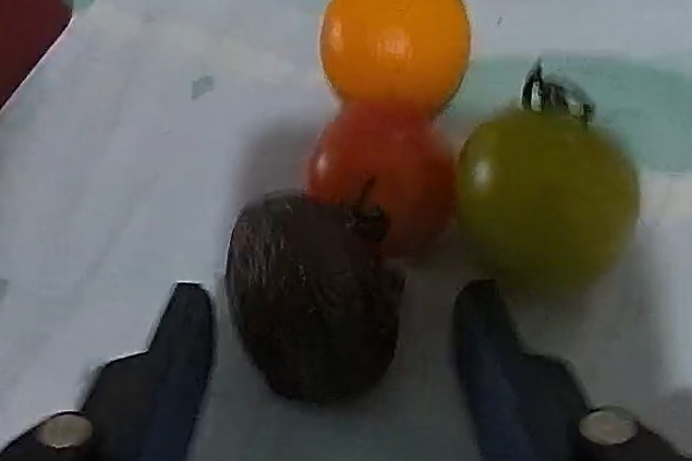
Q: If the red tomato near (379, 144) slides right in the image, does the sideways gap between it and the green tomato near (543, 183) get smaller?
A: Yes.
Q: Which edge should a side-to-side scan start from, left or right, if the red tomato near (379, 144) is meant to come after the green tomato near (543, 183)?
A: Right.
